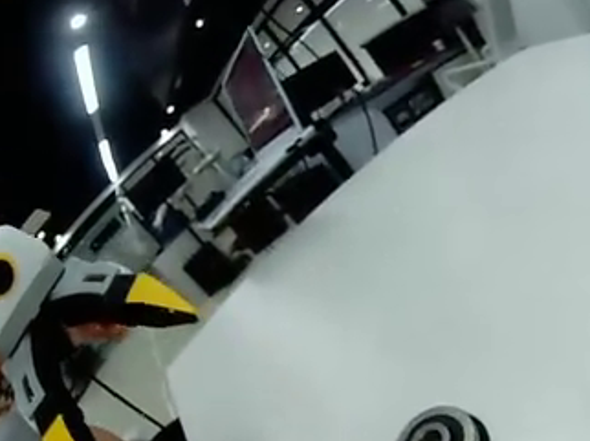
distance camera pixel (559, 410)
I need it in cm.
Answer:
12.7 centimetres
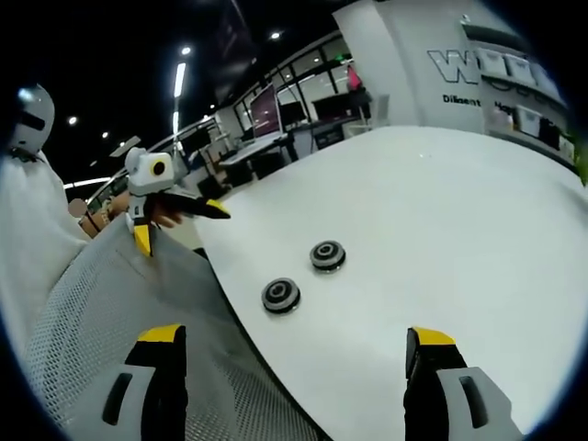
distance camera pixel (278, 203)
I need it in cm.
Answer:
43.4 centimetres
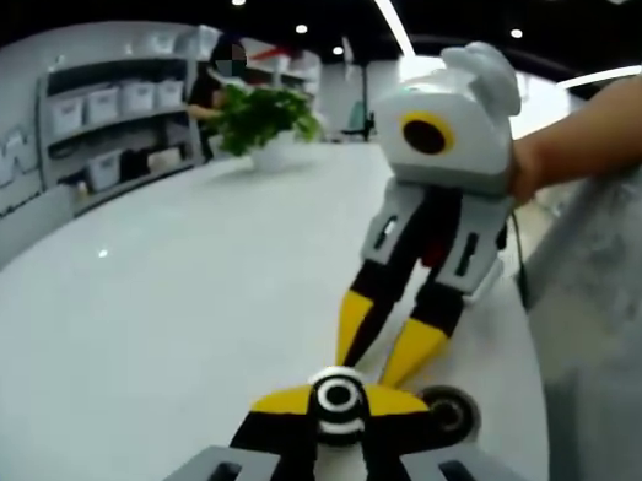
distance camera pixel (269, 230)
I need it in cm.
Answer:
36.7 centimetres
